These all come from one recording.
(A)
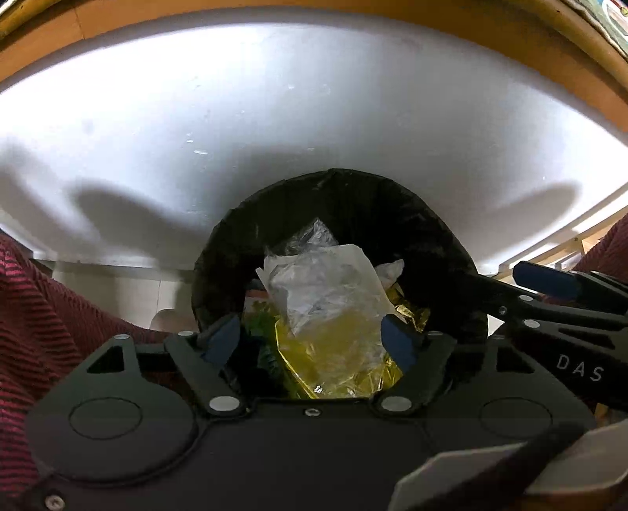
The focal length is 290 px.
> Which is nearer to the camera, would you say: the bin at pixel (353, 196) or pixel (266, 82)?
Pixel (266, 82), by the look of it.
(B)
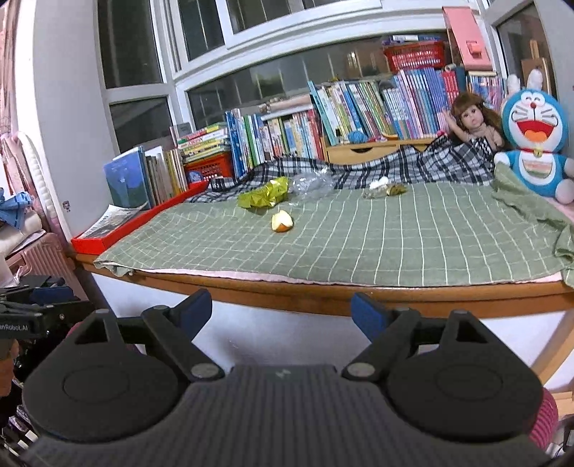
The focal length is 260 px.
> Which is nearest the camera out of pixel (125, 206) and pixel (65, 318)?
Should be pixel (65, 318).
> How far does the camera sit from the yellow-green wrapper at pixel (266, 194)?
614 mm.
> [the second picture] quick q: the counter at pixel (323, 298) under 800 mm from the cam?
yes
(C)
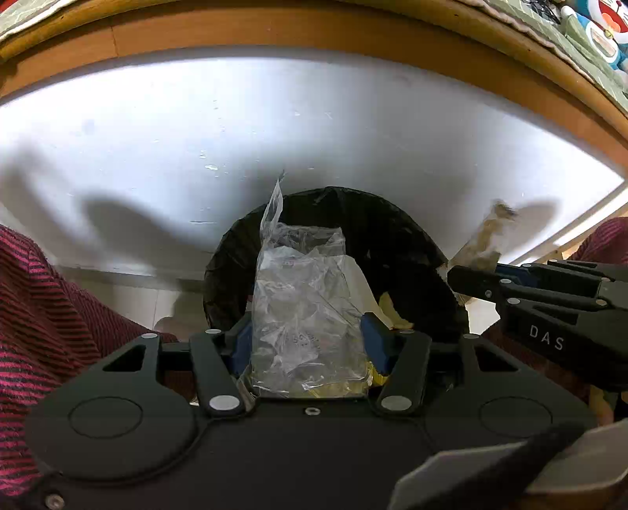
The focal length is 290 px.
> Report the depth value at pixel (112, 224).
Estimated at 409 mm.
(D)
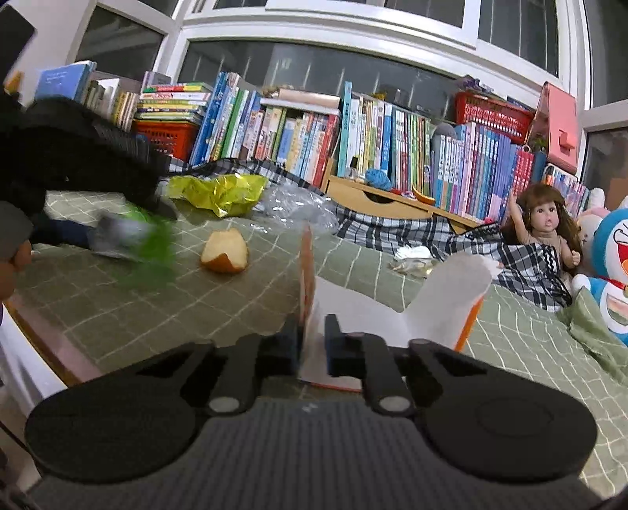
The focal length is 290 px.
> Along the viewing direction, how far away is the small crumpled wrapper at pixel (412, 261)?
Estimated at 354 mm.
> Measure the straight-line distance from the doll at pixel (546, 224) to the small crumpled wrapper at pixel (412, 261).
approx 361 mm
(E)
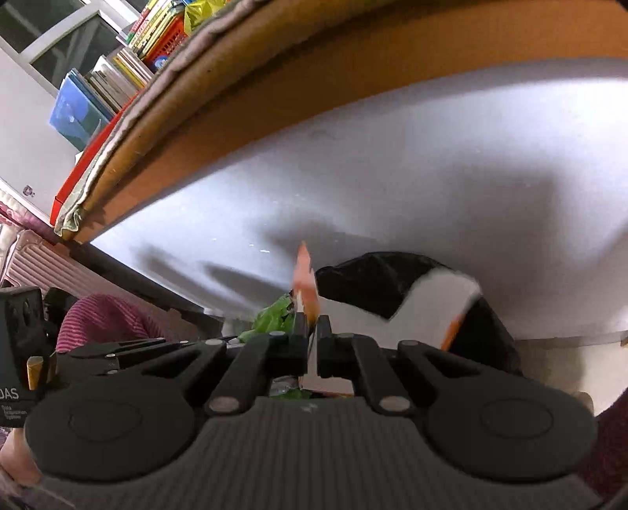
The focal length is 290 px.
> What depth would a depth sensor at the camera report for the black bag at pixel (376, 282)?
330 mm, roughly.
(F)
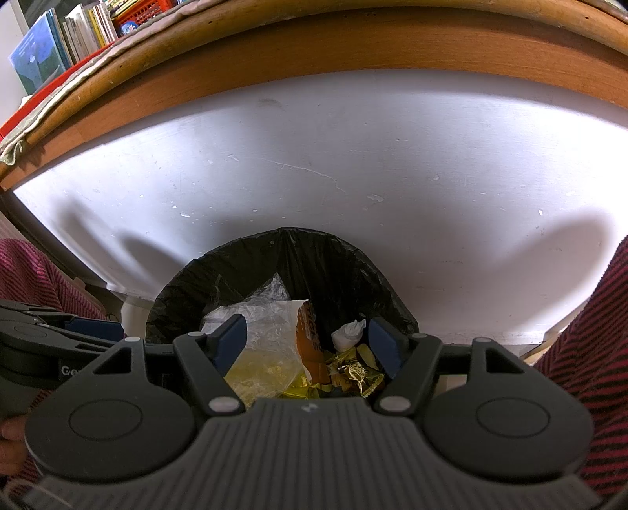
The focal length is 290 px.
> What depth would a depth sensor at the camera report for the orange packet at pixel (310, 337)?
Close to 324 mm.
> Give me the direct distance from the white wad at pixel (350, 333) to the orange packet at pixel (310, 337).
56 mm
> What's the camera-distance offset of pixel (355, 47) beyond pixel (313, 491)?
Approximately 105 mm.
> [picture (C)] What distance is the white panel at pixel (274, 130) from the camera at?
It's roughly 272 mm from the lens.
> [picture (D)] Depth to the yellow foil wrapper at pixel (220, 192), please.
I'd say 331 mm.
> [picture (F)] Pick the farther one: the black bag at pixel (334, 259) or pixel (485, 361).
The black bag at pixel (334, 259).
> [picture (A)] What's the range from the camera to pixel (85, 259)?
Somewhere near 531 mm.
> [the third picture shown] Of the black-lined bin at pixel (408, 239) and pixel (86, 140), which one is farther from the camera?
the black-lined bin at pixel (408, 239)
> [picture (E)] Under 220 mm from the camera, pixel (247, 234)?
no
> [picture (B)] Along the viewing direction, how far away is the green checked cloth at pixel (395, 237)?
Roughly 395 mm from the viewpoint.
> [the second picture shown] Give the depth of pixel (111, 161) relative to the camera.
Around 887 mm.
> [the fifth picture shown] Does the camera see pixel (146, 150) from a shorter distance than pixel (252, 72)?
no
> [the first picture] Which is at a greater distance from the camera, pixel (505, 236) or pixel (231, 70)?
It's pixel (505, 236).
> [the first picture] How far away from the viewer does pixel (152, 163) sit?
I'd say 282 mm.
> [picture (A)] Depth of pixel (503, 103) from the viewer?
I'd estimate 208 mm.
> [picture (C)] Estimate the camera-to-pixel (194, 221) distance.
It's 409 mm away.
